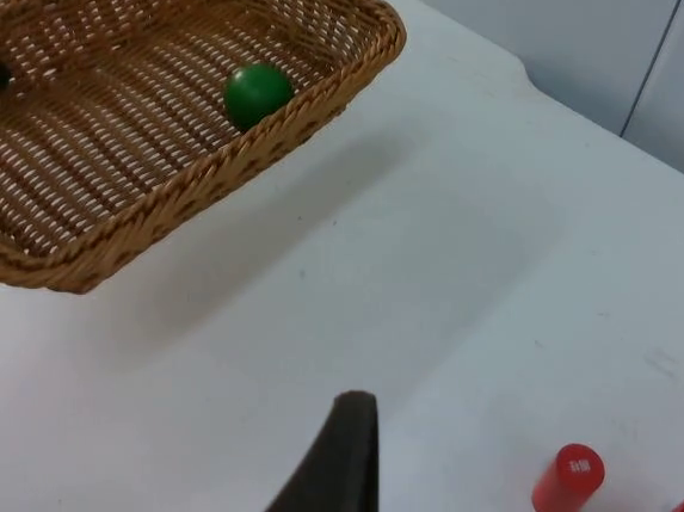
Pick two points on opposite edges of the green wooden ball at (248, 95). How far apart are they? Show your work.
Actual span ≈ 4.9 cm
Edge pixels: (227, 110), (281, 74)
Apparent span = √((281 − 227)² + (110 − 74)²) = 65 px
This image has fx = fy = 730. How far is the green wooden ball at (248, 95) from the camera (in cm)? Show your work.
Distance from the camera = focal length × actual span ÷ apparent span = 730 × 4.9 ÷ 65 = 55.0 cm
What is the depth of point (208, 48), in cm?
61.8
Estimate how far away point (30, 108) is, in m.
0.558
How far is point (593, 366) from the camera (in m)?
0.548
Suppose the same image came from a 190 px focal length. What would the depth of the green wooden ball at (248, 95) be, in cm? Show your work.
Distance from the camera = focal length × actual span ÷ apparent span = 190 × 4.9 ÷ 65 = 14.3 cm
